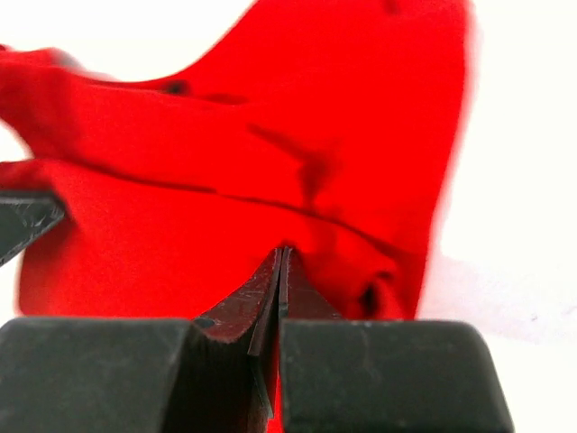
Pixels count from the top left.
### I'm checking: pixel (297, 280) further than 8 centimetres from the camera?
yes

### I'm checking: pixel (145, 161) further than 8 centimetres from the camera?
yes

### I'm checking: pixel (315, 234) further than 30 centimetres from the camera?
no

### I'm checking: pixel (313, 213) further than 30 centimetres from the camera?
no

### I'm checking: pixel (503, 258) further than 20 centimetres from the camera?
no

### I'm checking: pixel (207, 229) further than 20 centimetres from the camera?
no

